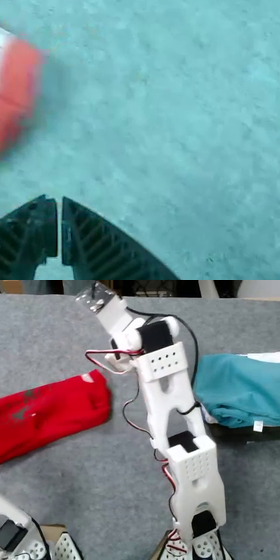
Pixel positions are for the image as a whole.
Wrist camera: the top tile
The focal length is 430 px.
The depth of the point at (155, 226) is 28.2 cm.
The point at (12, 147) lies at roughly 25.4 cm from the camera.
The distance between the lens and the point at (7, 246) is 10.6 cm.
The camera sees the point at (33, 58) at a depth of 24.0 cm.
